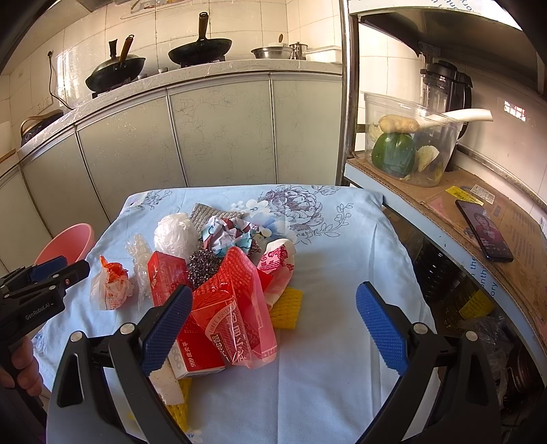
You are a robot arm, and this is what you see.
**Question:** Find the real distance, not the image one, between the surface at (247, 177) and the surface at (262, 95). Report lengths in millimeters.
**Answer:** 364

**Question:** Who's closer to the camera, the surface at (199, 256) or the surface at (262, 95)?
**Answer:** surface at (199, 256)

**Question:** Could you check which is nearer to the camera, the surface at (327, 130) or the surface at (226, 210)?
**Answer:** surface at (226, 210)

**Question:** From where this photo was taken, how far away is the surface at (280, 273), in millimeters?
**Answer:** 222

